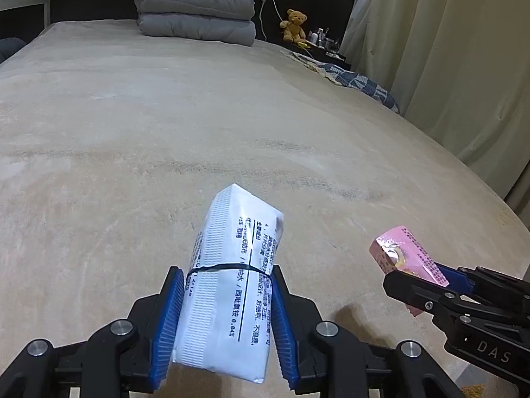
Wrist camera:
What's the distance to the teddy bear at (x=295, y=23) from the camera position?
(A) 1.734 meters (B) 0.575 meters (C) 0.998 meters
(A) 1.734 meters
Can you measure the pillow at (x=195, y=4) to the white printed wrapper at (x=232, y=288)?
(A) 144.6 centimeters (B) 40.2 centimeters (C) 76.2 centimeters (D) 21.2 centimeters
(A) 144.6 centimeters
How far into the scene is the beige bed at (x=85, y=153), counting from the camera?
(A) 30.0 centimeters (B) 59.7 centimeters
(A) 30.0 centimeters
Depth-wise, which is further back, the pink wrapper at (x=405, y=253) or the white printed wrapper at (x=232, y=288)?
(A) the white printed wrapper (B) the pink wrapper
(B) the pink wrapper
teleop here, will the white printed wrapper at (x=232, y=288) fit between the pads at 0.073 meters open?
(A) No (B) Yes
(B) Yes
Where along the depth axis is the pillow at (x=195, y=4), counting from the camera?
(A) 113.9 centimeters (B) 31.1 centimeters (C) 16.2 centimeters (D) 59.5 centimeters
(A) 113.9 centimeters
